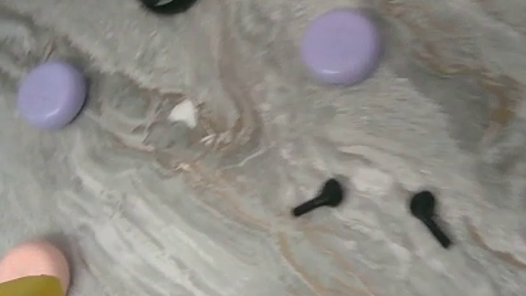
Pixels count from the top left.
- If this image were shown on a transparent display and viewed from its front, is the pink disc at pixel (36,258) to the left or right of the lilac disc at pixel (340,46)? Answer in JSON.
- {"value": "left"}
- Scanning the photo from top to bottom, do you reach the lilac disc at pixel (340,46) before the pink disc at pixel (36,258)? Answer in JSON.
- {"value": "yes"}
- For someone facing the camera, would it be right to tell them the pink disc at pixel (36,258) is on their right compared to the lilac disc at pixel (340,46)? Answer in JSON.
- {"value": "yes"}
